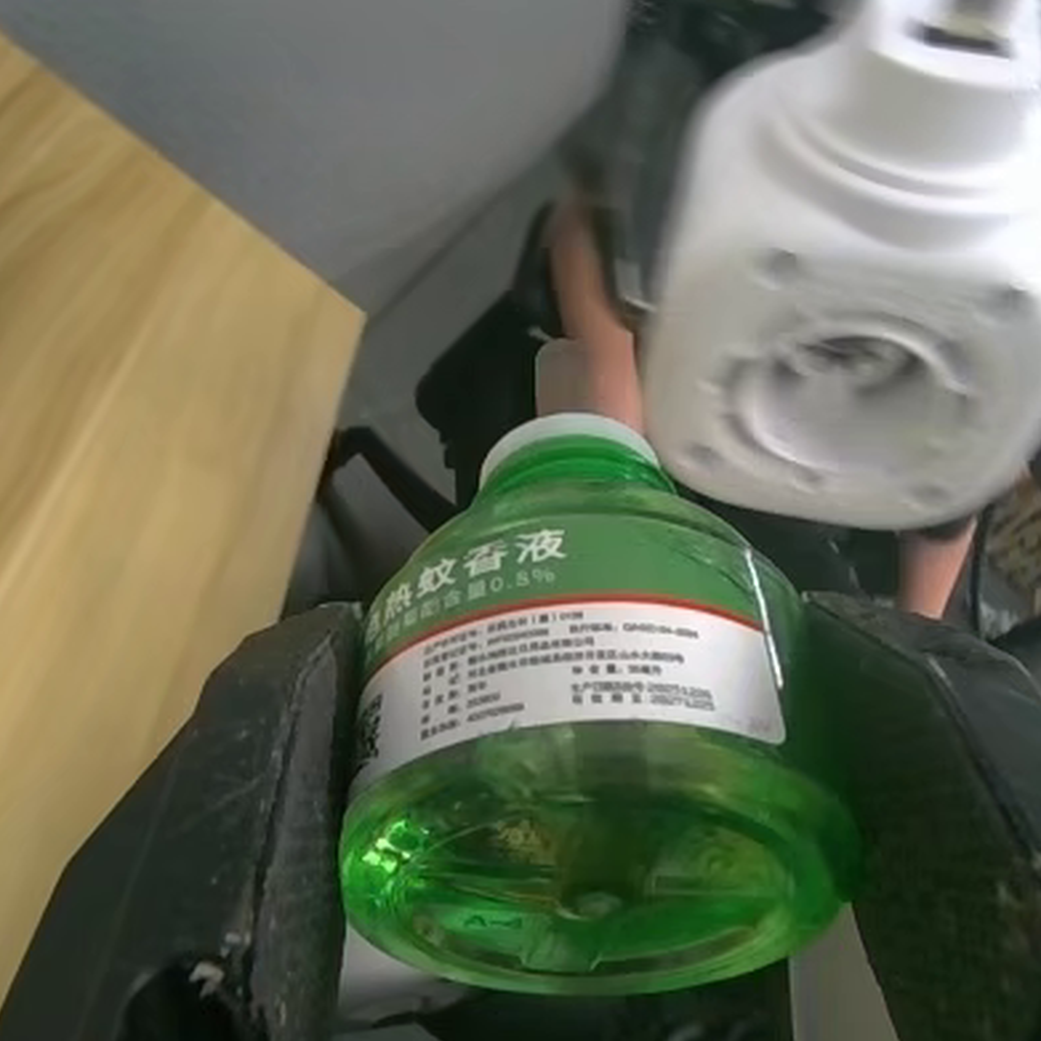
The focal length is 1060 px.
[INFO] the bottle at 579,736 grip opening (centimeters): 4
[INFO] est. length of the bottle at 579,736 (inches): 2
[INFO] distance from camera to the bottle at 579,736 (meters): 0.07
